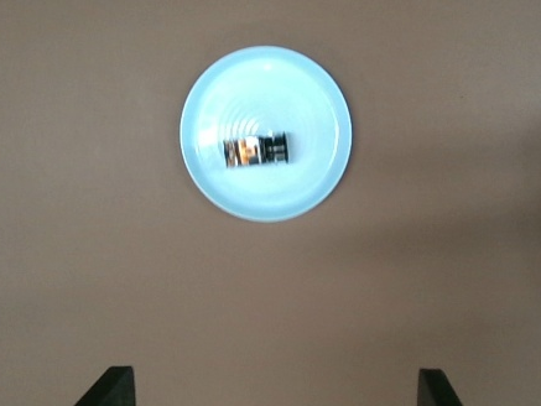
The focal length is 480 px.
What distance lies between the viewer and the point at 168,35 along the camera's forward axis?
53.4cm

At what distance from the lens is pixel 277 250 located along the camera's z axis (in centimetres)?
55.3

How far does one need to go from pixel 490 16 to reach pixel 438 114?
117 millimetres

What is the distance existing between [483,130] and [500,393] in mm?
315

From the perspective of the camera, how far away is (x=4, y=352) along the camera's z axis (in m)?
0.59

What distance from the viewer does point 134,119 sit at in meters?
0.55

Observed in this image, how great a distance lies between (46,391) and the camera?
1.953ft

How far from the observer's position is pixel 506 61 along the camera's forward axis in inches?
20.00

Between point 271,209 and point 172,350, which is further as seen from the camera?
point 172,350

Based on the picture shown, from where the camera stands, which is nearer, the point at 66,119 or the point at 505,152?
the point at 505,152

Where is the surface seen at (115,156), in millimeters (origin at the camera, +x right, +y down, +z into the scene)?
(-173, -52, 554)

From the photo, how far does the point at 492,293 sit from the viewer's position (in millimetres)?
540

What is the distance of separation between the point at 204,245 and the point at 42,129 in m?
0.22

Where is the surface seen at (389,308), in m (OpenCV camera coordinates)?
(0.139, 0.124, 0.551)

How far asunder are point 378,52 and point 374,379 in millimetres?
378

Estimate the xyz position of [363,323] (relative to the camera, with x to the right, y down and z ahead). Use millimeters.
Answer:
(110, 142, 555)

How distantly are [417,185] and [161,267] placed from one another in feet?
1.01

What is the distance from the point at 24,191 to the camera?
22.32 inches

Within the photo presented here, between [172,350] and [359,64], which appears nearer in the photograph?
[359,64]

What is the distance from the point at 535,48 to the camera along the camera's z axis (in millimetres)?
504

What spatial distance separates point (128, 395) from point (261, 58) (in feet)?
1.40
